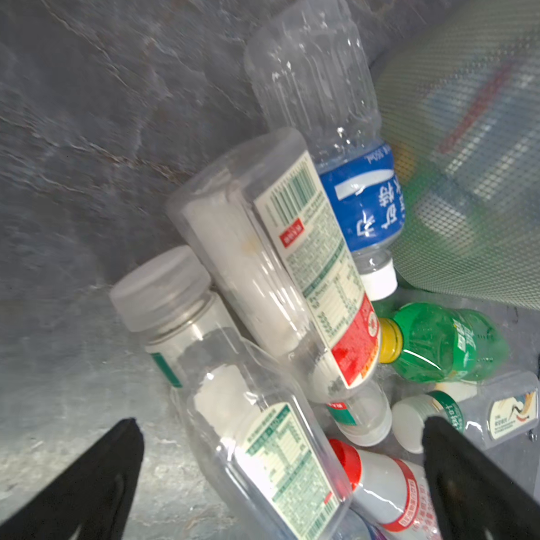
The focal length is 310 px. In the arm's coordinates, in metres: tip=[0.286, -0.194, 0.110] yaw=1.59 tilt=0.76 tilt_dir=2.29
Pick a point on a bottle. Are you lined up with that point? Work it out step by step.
Bottle: pixel (256, 438)
Where the gripper would land if lowered straight down: (221, 396)
Offset right in the picture ~ 0.016 m
Offset up in the picture ~ -0.021 m
Picture right, in the arm's axes = (cos(yaw), sin(yaw)) = (cos(1.59), sin(1.59)) = (-0.019, 1.000)
Picture up, in the arm's axes = (-sin(yaw), cos(yaw)) = (-1.000, -0.019)
Move = offset right * picture right + offset up * picture up = 0.016 * (-0.019, 1.000) + (-0.021) * (-1.000, -0.019) = (0.021, 0.016) m
Goal = tip + move = (0.286, -0.194) + (0.021, 0.016) = (0.307, -0.178) m
Length of the move = sqrt(0.021**2 + 0.016**2) = 0.026 m
Lined up (within 0.02 m)? 0.026 >= 0.02, so no
